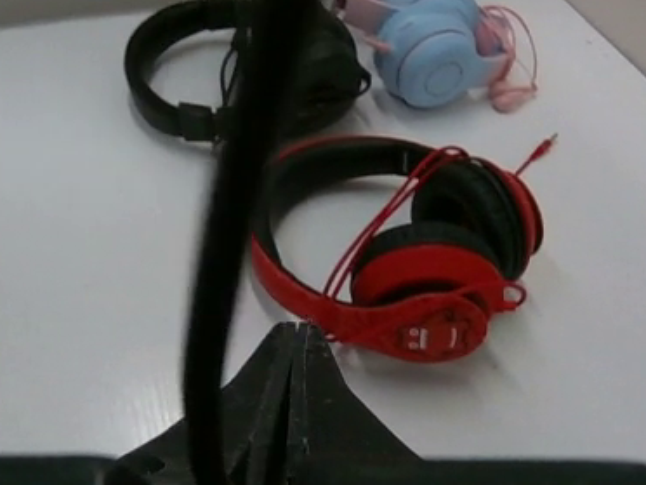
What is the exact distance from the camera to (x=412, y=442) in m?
0.382

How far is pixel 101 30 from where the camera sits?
0.612 meters

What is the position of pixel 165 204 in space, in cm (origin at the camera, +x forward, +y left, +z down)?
(48.3, 11.1, -2.7)

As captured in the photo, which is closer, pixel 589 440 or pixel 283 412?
pixel 283 412

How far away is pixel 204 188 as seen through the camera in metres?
0.496

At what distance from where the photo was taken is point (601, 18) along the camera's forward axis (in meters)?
0.697

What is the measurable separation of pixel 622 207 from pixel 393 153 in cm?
19.0

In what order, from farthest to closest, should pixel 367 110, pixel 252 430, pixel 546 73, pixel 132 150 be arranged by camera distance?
pixel 546 73 > pixel 367 110 > pixel 132 150 > pixel 252 430

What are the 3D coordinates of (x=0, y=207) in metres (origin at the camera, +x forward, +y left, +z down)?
(0.465, 0.221, -0.024)

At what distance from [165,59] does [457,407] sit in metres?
0.383

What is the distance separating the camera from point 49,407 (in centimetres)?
37.4

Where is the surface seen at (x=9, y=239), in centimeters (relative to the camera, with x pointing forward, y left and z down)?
(44.8, 20.7, -0.2)

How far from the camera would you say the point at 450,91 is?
56.0 cm

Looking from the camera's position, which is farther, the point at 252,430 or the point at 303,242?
the point at 303,242

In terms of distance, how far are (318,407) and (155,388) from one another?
0.313 m

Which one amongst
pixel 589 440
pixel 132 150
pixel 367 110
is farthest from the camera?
pixel 367 110

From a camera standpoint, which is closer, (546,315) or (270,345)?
(270,345)

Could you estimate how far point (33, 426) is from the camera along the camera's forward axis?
0.365 metres

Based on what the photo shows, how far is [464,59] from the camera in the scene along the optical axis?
1.777 feet

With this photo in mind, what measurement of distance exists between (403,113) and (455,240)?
234mm

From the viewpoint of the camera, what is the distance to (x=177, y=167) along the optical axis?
507mm

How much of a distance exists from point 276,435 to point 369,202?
1.375 ft

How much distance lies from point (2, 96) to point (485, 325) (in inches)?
16.33
